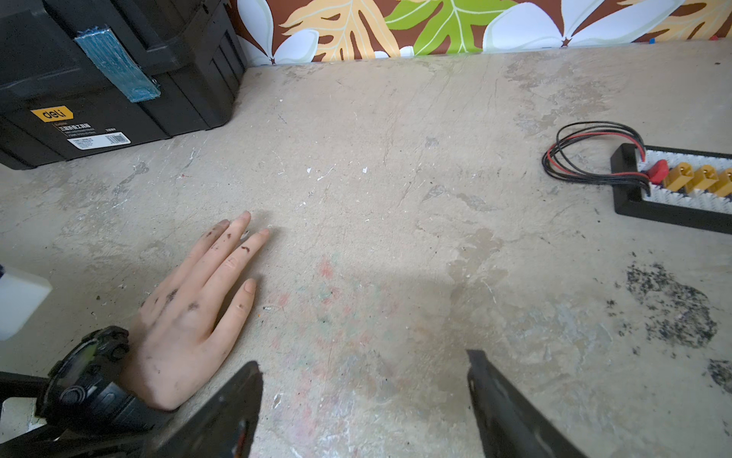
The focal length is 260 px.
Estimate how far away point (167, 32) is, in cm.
29.8
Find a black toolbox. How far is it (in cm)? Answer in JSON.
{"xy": [67, 115], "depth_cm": 35.8}
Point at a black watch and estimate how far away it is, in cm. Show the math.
Position in the image: (82, 403)
Opposite edges: (70, 352), (115, 432)
Apparent size = √((115 - 70)² + (432 - 352)²) = 92 px
Physical size ≈ 5.9 cm
Depth = focal length × physical size / apparent size = 260 × 5.9 / 92 = 16.7 cm
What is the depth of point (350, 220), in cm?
27.2
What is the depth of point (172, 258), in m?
0.286
